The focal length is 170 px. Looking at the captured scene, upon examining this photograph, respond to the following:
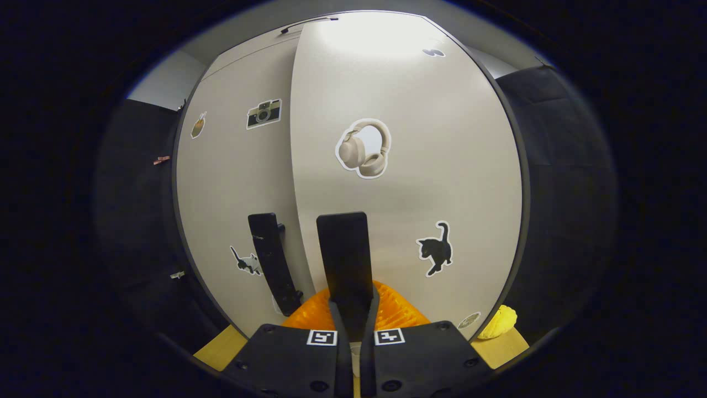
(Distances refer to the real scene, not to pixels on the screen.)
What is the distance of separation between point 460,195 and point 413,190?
0.170 ft

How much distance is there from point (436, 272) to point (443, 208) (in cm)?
7.9

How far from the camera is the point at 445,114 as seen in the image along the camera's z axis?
11.9 centimetres

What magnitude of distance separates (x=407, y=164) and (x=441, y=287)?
15.8cm

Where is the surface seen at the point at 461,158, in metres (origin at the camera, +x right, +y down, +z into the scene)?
(0.106, -0.059, 0.129)

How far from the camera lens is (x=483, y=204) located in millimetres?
137

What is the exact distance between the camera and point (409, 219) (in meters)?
0.142

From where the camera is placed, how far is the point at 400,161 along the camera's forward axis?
0.433 ft

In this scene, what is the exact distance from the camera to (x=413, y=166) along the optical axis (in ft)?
0.435

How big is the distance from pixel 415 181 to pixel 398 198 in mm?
23

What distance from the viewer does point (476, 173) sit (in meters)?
0.131

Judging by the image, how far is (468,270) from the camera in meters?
0.151

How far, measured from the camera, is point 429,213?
5.54 inches

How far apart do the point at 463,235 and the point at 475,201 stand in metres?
0.043

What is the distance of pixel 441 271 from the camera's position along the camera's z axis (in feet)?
0.498

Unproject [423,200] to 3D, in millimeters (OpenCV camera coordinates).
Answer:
(61, -11, 139)

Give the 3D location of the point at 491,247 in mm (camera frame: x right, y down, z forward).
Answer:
(172, 50, 145)
